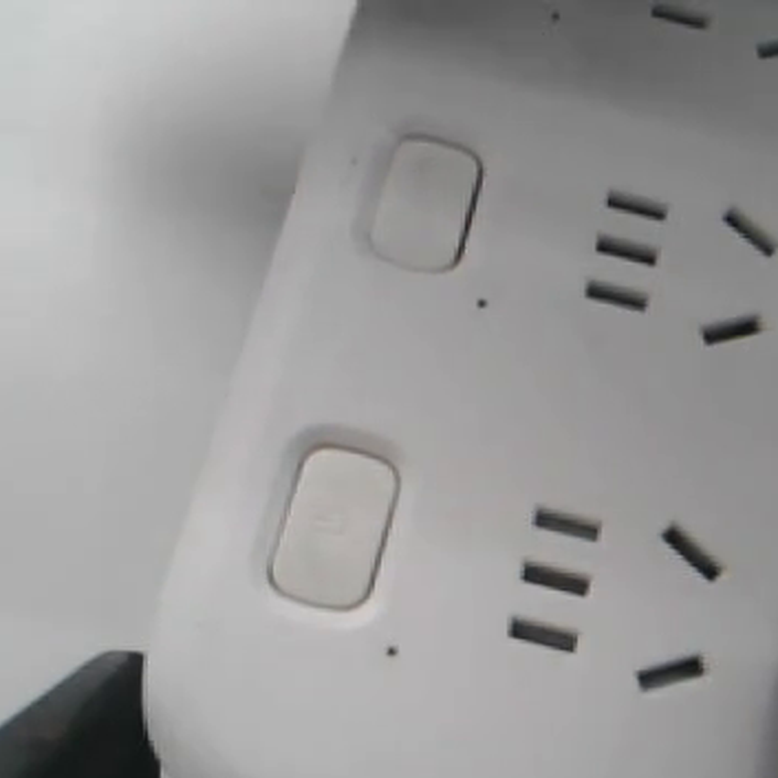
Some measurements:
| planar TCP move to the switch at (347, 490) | Left: 14 mm, up: 32 mm |
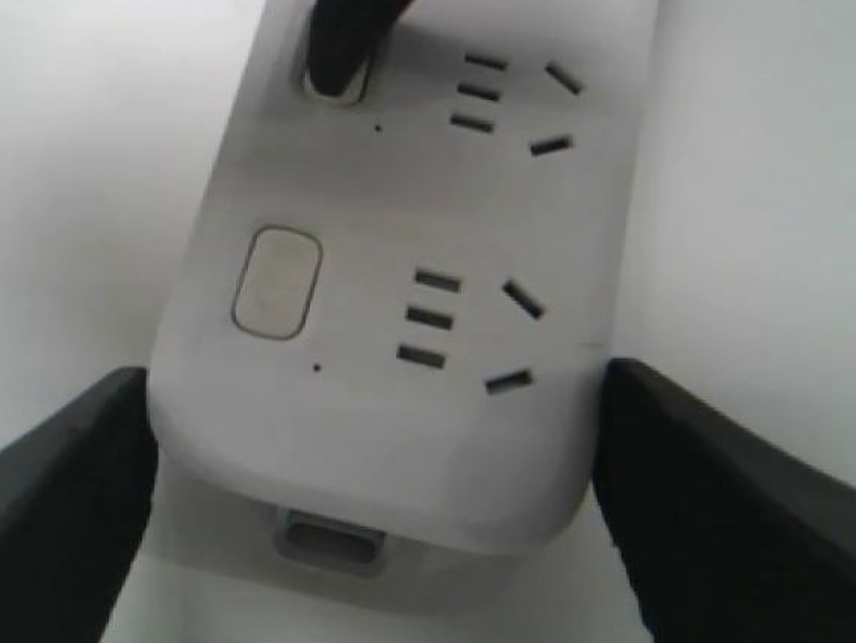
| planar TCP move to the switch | Left: 16 mm, up: 26 mm |
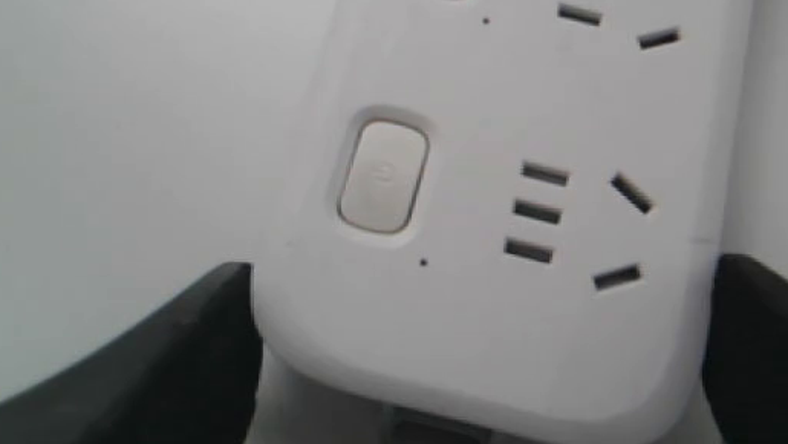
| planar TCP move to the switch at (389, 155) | Left: 15 mm, up: 31 mm |
